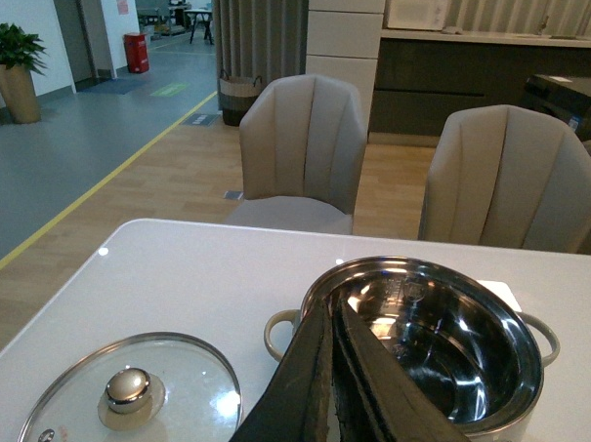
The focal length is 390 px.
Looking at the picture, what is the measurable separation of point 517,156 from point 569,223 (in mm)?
235

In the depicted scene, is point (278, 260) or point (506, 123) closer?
point (278, 260)

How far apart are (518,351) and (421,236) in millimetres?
788

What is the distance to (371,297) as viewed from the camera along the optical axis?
18.89 inches

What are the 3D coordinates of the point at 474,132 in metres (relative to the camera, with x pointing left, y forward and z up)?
(-0.505, 1.102, 0.251)

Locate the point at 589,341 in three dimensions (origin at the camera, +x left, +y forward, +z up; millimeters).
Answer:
(-444, 582, -181)

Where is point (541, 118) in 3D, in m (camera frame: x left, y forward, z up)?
(-0.695, 1.098, 0.290)

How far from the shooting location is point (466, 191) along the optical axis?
44.93 inches

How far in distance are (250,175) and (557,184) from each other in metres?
1.008

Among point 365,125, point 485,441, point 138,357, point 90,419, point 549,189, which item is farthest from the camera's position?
point 365,125

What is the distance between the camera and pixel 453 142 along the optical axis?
1086 mm

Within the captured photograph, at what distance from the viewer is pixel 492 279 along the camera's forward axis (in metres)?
0.706

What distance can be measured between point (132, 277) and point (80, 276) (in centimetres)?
9.1

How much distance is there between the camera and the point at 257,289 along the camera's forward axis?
66.2 centimetres

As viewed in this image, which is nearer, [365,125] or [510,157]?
[510,157]

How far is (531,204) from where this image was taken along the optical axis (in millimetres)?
1146

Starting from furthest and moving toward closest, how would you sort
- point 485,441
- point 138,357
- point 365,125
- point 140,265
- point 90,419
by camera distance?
point 365,125 > point 140,265 > point 138,357 > point 90,419 > point 485,441

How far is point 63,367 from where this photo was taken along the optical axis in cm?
50.8

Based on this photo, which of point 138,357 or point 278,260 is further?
point 278,260

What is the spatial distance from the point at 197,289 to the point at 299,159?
3.192ft

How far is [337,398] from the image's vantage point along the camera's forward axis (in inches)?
3.53

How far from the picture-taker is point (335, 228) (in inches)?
54.62

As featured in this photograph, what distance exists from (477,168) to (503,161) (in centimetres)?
8.3
